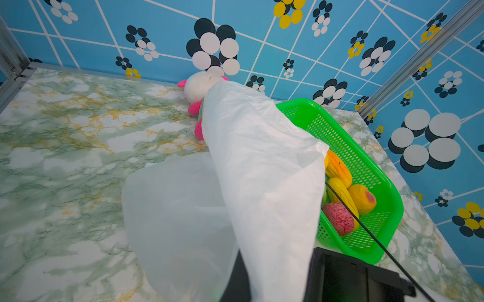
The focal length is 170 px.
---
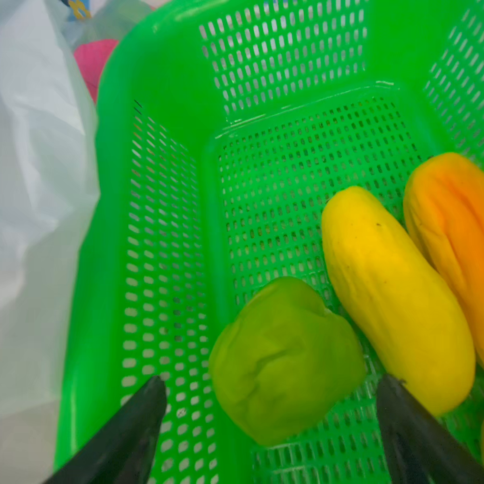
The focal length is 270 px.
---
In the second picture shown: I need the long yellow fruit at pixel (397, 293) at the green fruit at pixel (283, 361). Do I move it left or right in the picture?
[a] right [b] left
b
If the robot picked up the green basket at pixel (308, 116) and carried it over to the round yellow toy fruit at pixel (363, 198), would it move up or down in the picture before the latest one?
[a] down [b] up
a
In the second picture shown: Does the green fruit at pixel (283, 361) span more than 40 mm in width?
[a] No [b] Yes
b
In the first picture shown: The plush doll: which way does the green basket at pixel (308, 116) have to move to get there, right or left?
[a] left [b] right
a
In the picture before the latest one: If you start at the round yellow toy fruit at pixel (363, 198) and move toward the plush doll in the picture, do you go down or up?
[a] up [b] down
a
